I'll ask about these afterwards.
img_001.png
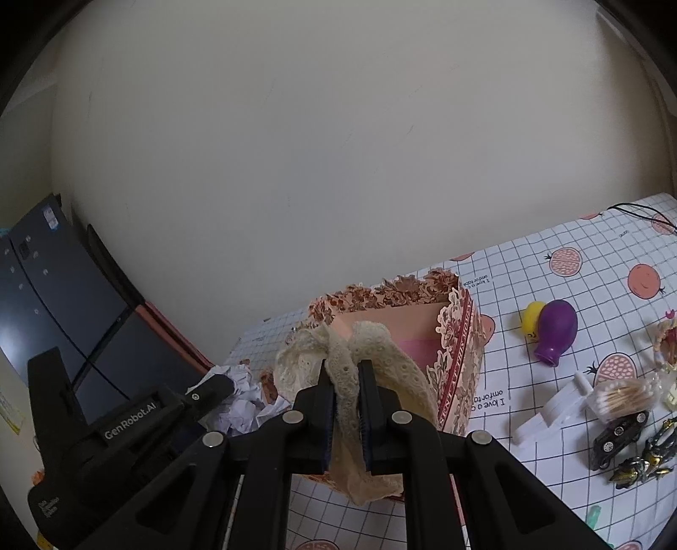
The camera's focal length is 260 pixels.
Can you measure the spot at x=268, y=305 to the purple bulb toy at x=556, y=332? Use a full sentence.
As the crow flies, the spot at x=268, y=305 to the purple bulb toy at x=556, y=332 is 69.1 centimetres.
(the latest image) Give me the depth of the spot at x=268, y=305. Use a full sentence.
The range from the camera to the spot at x=268, y=305 is 73.9 centimetres.
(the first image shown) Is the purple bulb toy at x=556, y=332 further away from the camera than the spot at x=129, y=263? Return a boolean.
False
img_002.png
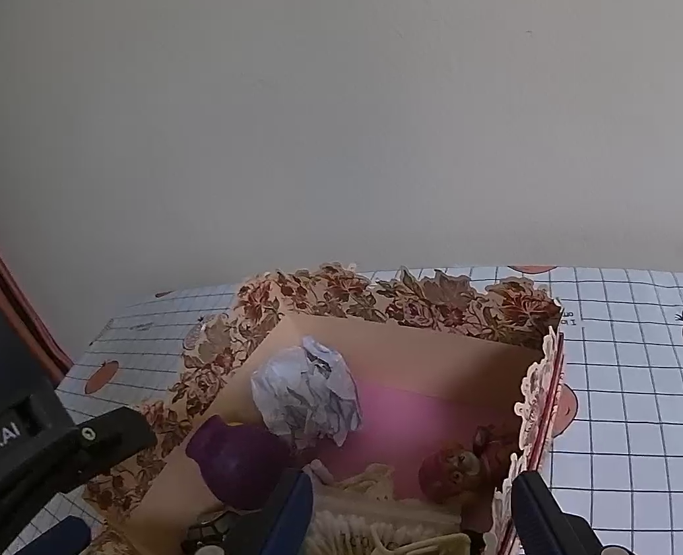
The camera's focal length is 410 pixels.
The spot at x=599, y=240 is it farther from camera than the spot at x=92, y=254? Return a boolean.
False
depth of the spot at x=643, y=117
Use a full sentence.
The depth of the spot at x=643, y=117 is 30.6 centimetres.
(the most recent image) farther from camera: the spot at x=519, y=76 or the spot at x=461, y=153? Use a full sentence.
Of the pair the spot at x=519, y=76 and the spot at x=461, y=153, the one farther out is the spot at x=461, y=153.
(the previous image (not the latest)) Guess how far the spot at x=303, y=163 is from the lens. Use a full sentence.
The spot at x=303, y=163 has a depth from the camera of 46.3 centimetres.
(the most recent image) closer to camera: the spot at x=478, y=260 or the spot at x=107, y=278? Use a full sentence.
Between the spot at x=478, y=260 and the spot at x=107, y=278, the lens is nearest to the spot at x=478, y=260.
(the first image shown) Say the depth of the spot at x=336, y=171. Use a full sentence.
The camera's distance to the spot at x=336, y=171 comes out to 46.2 centimetres.
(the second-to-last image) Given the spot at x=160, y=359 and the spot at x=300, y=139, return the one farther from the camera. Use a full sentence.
Out of the spot at x=160, y=359 and the spot at x=300, y=139, the one further from the camera is the spot at x=160, y=359.
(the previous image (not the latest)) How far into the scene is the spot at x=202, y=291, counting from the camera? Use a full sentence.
In camera coordinates, the spot at x=202, y=291 has a depth of 76.5 centimetres.
